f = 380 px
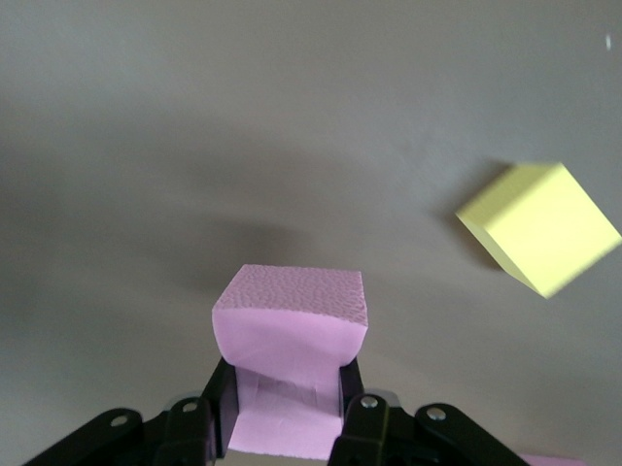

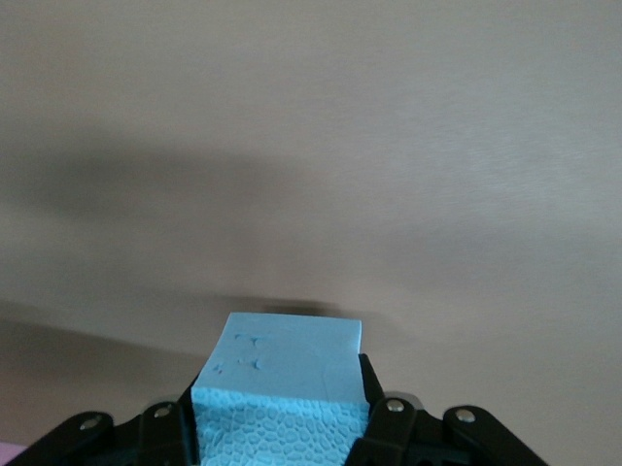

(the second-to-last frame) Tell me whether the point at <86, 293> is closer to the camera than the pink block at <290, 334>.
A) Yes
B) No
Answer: B
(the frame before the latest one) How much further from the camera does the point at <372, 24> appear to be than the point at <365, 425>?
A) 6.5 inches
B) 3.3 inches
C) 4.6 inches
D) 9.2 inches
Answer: A
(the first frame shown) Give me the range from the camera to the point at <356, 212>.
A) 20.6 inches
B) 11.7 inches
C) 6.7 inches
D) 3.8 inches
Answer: B
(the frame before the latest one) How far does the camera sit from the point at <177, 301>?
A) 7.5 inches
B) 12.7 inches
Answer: B
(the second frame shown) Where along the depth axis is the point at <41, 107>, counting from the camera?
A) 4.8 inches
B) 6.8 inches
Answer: B
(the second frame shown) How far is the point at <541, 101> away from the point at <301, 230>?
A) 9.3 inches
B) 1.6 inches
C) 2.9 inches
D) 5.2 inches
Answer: D
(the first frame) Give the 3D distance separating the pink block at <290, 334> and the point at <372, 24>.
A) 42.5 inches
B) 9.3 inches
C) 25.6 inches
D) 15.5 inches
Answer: B
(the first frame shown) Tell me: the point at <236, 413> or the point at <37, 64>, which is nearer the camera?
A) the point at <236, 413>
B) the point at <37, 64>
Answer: A
